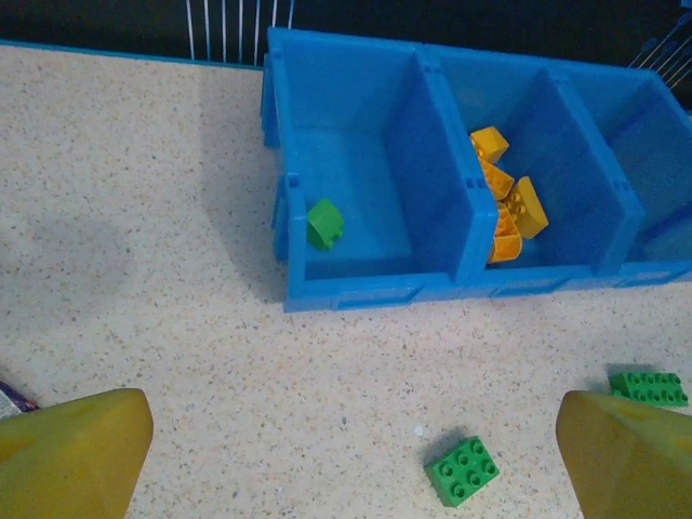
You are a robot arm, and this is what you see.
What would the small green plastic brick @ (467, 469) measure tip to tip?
5.0 cm

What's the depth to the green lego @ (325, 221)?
38.7 cm

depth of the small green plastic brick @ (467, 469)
32.2 cm

